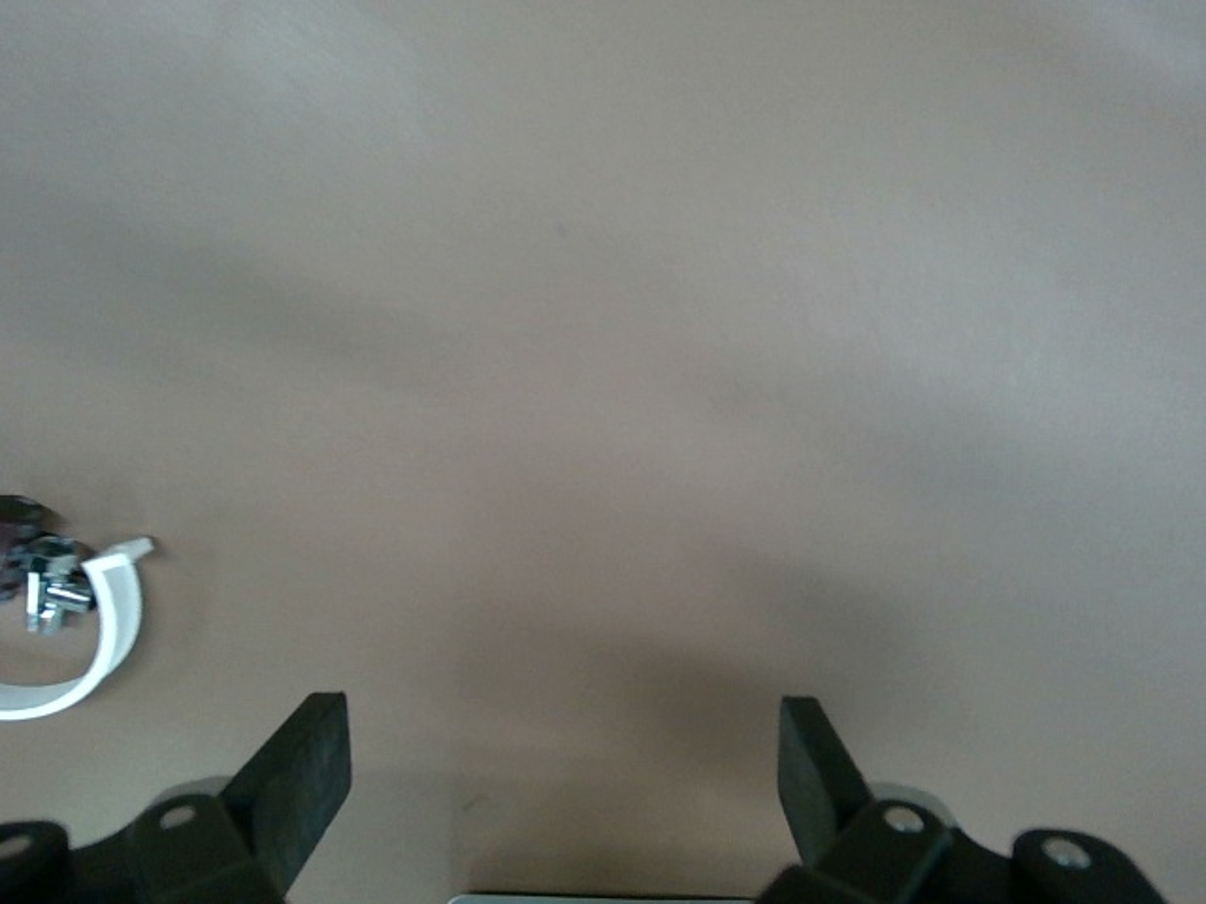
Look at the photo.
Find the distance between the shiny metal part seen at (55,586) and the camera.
0.425 meters.
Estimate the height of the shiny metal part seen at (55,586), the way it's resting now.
0.019 meters.
